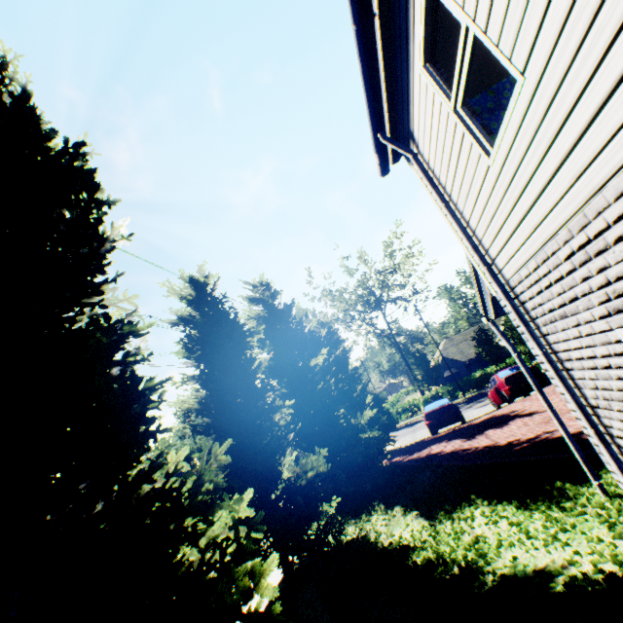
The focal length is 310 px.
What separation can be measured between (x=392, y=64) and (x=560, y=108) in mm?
3019

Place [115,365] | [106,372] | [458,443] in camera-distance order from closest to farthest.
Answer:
[106,372] < [115,365] < [458,443]

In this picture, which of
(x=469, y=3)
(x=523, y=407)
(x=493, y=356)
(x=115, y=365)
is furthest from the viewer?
(x=493, y=356)

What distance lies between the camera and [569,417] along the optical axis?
28.5 ft

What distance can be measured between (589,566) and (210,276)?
10396 mm

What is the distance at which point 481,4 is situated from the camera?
235 centimetres

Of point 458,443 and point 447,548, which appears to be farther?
point 458,443

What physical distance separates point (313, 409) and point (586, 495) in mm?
10040

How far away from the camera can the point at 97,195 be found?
4.93 metres

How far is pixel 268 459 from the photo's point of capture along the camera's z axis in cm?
788

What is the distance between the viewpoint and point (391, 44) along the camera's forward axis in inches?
159

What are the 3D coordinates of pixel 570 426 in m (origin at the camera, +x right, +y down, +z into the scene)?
(6.64, 2.95, 7.98)

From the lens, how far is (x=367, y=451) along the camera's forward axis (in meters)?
11.7

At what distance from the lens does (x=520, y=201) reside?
3082 mm

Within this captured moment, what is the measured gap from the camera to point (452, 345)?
50906 millimetres

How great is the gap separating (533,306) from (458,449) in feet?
26.8

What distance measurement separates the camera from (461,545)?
19.1ft

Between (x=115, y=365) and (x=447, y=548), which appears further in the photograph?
(x=447, y=548)

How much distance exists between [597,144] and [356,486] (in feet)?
39.3

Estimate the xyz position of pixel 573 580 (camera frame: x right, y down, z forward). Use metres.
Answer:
(3.16, 3.25, 3.76)

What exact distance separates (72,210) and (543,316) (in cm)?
654

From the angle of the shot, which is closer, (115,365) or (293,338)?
(115,365)

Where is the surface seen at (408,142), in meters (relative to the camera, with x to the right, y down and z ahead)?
(1.64, -2.85, 5.26)
